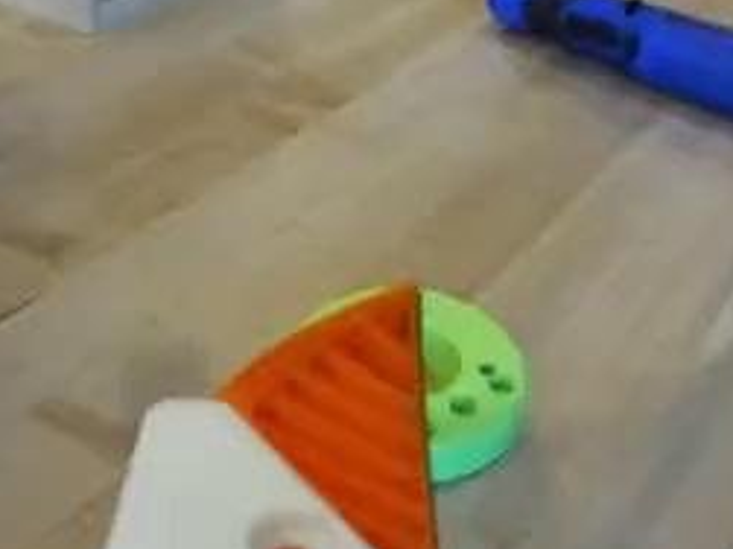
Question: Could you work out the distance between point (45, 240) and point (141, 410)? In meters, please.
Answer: 0.112 meters.

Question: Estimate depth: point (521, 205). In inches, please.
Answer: 20.1 inches.

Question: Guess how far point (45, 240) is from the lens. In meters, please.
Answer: 0.460 meters.

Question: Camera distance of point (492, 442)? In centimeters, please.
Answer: 36.9 centimeters.

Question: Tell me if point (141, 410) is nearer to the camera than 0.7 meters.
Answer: Yes.

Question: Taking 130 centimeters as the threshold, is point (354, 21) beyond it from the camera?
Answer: No.

